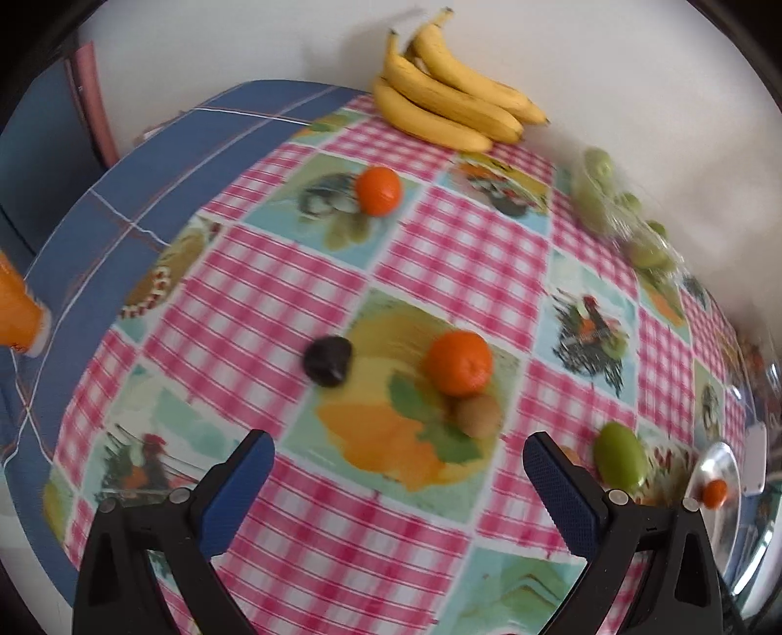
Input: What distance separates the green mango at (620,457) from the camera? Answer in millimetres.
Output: About 146 millimetres
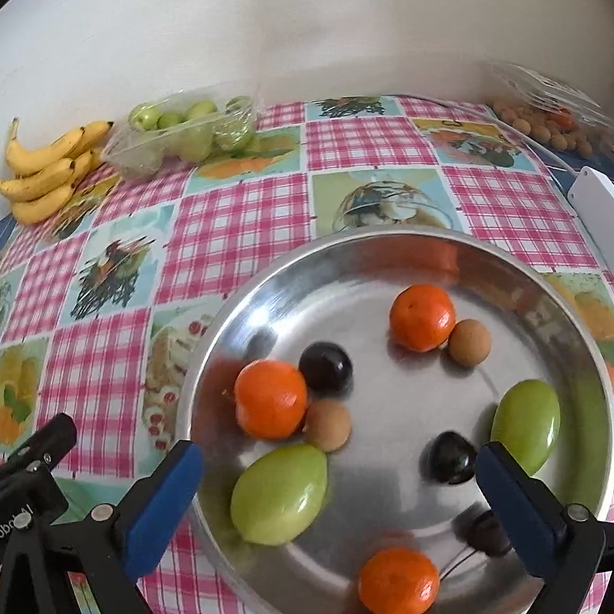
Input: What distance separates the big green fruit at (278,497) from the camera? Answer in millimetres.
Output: About 127 millimetres
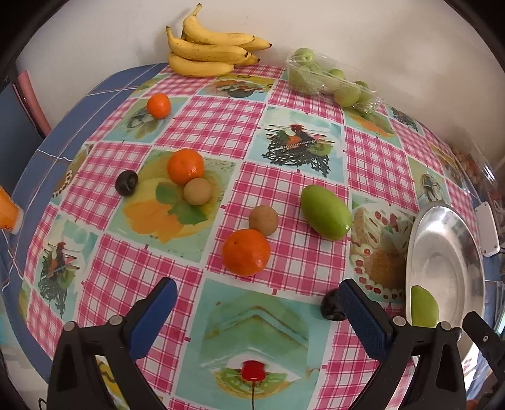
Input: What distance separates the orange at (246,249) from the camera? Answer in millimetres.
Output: About 137 millimetres
